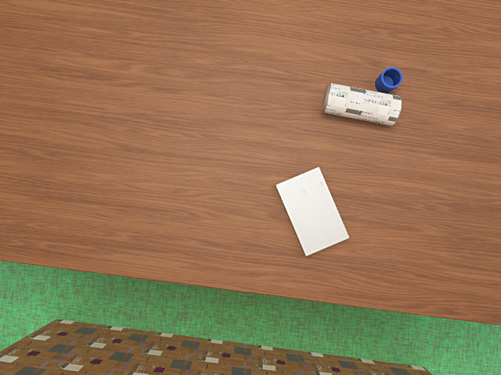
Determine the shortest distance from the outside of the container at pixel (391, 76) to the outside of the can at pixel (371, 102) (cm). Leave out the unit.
1
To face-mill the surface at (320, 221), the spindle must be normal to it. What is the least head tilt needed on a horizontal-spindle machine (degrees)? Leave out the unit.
90
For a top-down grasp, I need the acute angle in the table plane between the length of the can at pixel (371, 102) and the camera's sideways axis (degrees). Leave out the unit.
11
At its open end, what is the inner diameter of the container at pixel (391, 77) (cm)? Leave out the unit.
3
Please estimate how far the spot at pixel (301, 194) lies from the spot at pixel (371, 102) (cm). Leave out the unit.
20
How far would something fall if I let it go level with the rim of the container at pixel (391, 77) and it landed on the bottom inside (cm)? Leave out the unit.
4
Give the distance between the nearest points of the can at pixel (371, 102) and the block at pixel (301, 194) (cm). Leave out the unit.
10
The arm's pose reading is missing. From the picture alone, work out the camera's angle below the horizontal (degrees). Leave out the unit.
87
